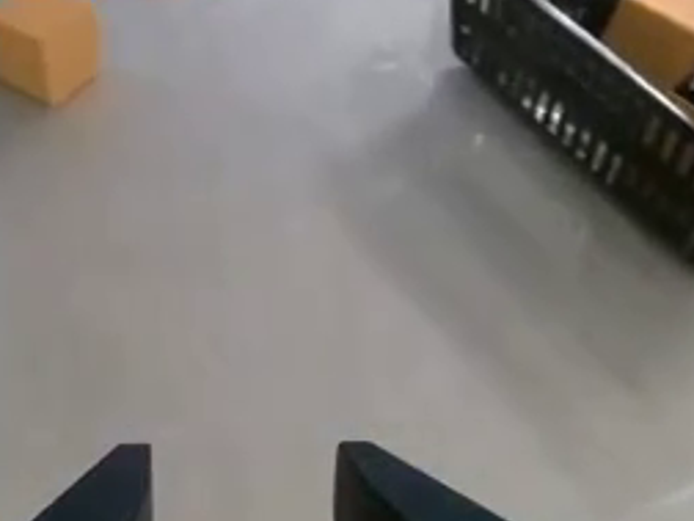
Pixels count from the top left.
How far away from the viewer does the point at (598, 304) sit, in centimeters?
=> approximately 30 cm
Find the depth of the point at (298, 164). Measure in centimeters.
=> approximately 32 cm
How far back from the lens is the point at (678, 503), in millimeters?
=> approximately 257 mm
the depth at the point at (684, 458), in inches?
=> approximately 10 in
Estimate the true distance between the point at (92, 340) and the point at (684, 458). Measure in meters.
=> approximately 0.17 m
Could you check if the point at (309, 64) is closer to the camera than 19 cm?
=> no
